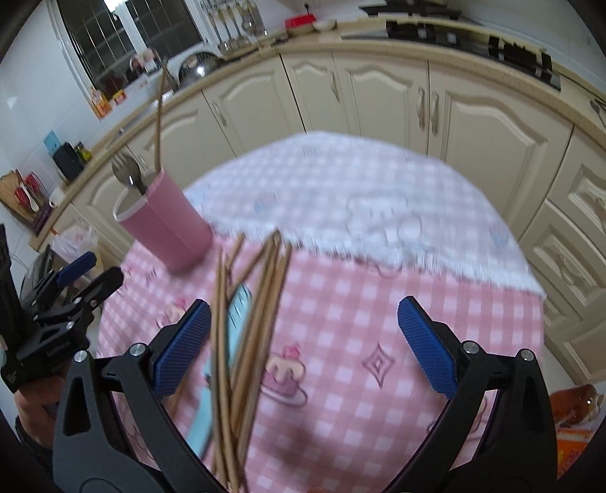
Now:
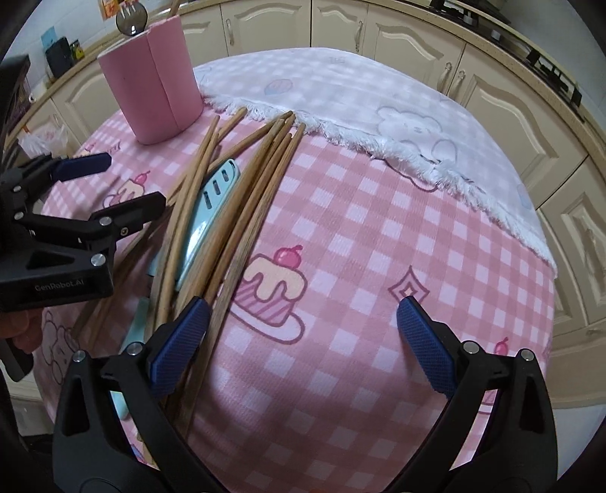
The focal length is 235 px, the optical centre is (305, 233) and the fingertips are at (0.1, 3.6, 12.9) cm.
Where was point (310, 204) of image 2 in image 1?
[301, 312]
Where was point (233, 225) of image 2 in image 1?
[254, 336]
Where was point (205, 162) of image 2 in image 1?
[224, 291]
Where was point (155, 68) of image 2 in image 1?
[163, 224]
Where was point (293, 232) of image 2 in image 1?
[292, 335]
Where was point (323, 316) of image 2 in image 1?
[318, 387]
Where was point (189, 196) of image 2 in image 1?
[220, 318]
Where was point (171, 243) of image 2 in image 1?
[217, 355]
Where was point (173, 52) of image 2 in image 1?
[173, 207]
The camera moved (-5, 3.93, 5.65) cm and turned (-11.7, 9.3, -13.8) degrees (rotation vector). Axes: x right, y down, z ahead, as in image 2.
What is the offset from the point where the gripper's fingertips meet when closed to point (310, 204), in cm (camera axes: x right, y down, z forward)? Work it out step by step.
Match in image 1: (301, 312)
Lens distortion: small
Corrected for the turn = (301, 312) rotated by (11.7, -9.3, 13.8) degrees = (251, 255)
Shift in x = 251 - 310 = -59 px
Pixels from centre = 251 - 305 = -54 px
Depth = (focal length * move right - pixels from centre * move ahead) / shift = (235 * (-5) - (-54) * 5.65) / (-59) = (-1175 - (-305.1)) / (-59) = -869.9 / (-59) = 14.7 cm
Right of the camera = (x - centre x) * depth / focal length = (310 - 305) * 14.7 / 235 = 0.3 cm
Down from the camera = (y - centre y) * depth / focal length = (204 - 233) * 14.7 / 235 = -1.8 cm
From the fingertips = (right, down, depth) - fingertips = (0.3, -1.8, 14.7) - (0.1, 3.6, 12.9) = (0.2, -5.4, 1.8) cm
Would the fingertips close on that exact spot? no
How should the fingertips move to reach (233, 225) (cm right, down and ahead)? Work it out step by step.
Match in image 1: (254, 336)
Lens distortion: too large to triangulate
Depth ~ 13.5 cm
Right of the camera = (x - centre x) * depth / focal length = (233 - 305) * 13.5 / 235 = -4.1 cm
Down from the camera = (y - centre y) * depth / focal length = (225 - 233) * 13.5 / 235 = -0.5 cm
From the fingertips = (right, down, depth) - fingertips = (-4.1, -0.5, 13.5) - (0.1, 3.6, 12.9) = (-4.2, -4.1, 0.6) cm
Would the fingertips close on that exact spot? no
